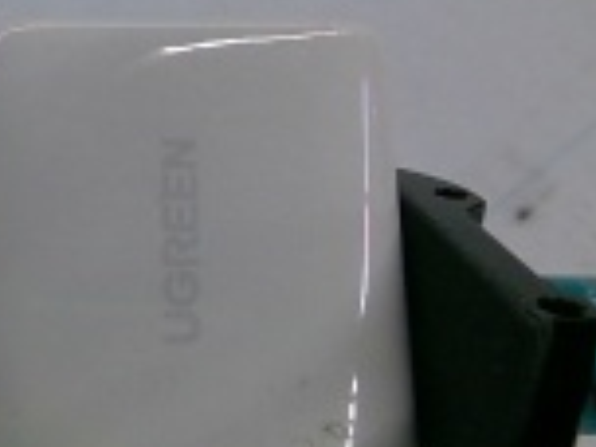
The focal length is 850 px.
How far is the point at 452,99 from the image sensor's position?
0.666 feet

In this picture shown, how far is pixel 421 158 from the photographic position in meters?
0.195

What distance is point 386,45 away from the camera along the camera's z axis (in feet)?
0.673

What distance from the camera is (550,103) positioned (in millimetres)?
208

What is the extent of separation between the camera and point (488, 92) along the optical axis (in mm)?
206

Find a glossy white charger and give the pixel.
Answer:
(170, 284)
